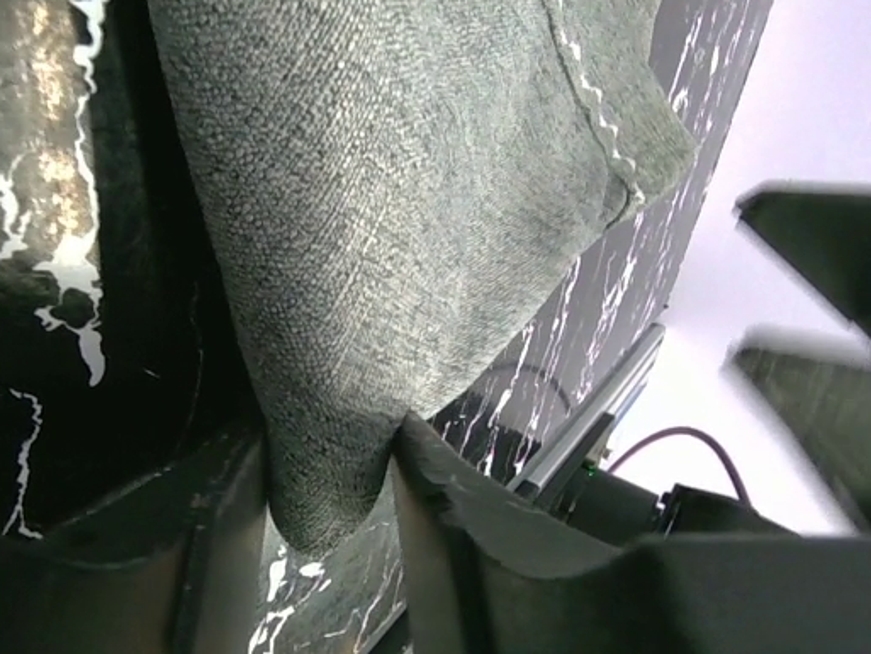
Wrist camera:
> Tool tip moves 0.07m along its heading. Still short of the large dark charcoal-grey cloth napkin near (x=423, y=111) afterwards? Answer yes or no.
No
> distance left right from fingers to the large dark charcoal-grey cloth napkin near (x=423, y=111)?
Right: 1.8cm
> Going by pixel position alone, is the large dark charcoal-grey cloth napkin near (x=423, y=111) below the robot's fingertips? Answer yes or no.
No
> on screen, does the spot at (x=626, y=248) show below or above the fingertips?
Above
